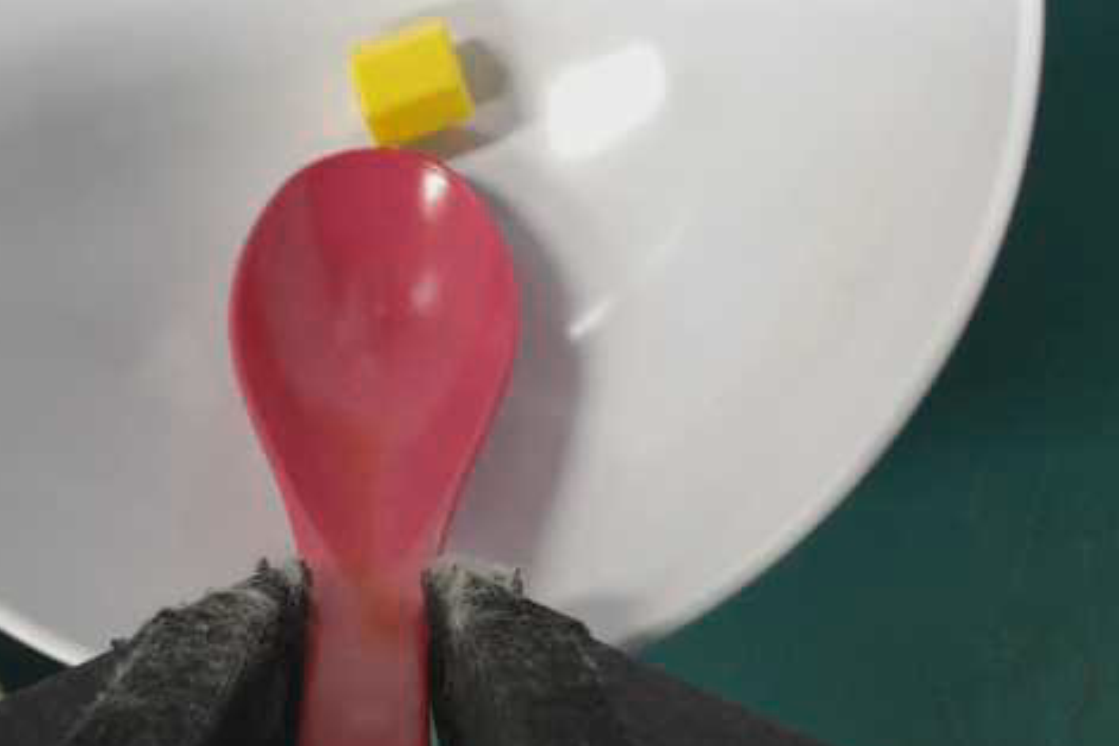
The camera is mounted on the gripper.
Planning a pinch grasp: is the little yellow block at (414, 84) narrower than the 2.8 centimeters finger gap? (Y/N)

Y

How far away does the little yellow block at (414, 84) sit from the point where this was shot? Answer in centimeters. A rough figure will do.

21 centimeters

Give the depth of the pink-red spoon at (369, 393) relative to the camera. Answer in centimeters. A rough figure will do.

19 centimeters

